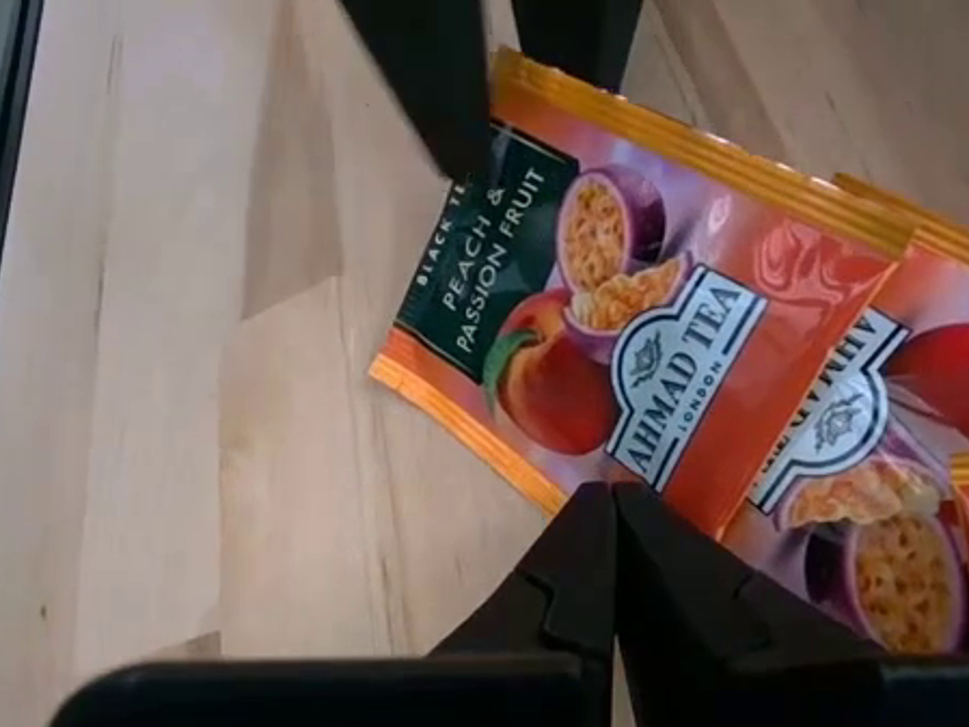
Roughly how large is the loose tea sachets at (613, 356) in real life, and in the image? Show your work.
True size ≈ 5.9 cm
Opposite edges: (548, 512), (707, 134)
Apparent size = √((707 − 548)² + (512 − 134)²) = 410 px
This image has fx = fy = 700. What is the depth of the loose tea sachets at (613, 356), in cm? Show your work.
Depth = focal length × true size ÷ apparent size = 700 × 5.9 ÷ 410 = 10.1 cm
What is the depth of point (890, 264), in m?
0.09
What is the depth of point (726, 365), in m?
0.10
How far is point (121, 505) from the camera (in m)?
0.14
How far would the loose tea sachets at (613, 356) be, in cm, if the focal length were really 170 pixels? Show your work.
Depth = focal length × true size ÷ apparent size = 170 × 5.9 ÷ 410 = 2.4 cm
